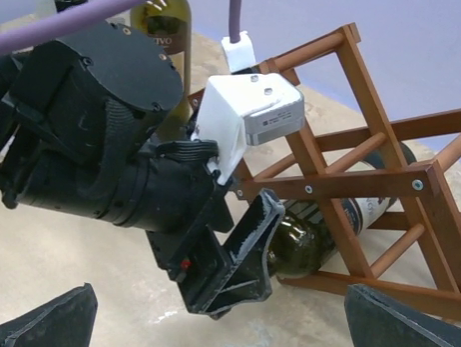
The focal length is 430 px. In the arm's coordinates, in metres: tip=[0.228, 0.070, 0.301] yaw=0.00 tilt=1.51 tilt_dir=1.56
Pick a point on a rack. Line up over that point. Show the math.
Rack: pixel (438, 227)
Where the gripper would land: below the picture
Gap right in the picture ≈ 0.156 m
Gap up in the picture ≈ 0.111 m
Picture right, in the arm's axes = (cos(yaw), sin(yaw)) = (cos(0.00), sin(0.00)) = (1.000, 0.000)
Picture up, in the arm's axes = (-sin(yaw), cos(yaw)) = (0.000, 1.000)
Move = gap right · picture right + gap up · picture up = 0.156 · (1.000, 0.000) + 0.111 · (0.000, 1.000) = (0.156, 0.111) m
Target = tip + move = (0.228, 0.070) + (0.156, 0.111) = (0.384, 0.181) m
Length of the move = √(0.156² + 0.111²) = 0.191 m
Lined up before the move (within 0.02 m)? 0.191 ≥ 0.02, so no
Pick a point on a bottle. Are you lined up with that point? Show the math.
Bottle: pixel (302, 246)
Where the gripper would land: below the picture
Gap right in the picture ≈ 0.087 m
Gap up in the picture ≈ 0.167 m
Picture right, in the arm's axes = (cos(yaw), sin(yaw)) = (cos(0.00), sin(0.00)) = (1.000, 0.000)
Picture up, in the arm's axes = (-sin(yaw), cos(yaw)) = (0.000, 1.000)
Move = gap right · picture right + gap up · picture up = 0.087 · (1.000, 0.000) + 0.167 · (0.000, 1.000) = (0.087, 0.167) m
Target = tip + move = (0.228, 0.070) + (0.087, 0.167) = (0.315, 0.237) m
Length of the move = √(0.087² + 0.167²) = 0.188 m
Lined up (within 0.02 m)? 0.188 ≥ 0.02, so no
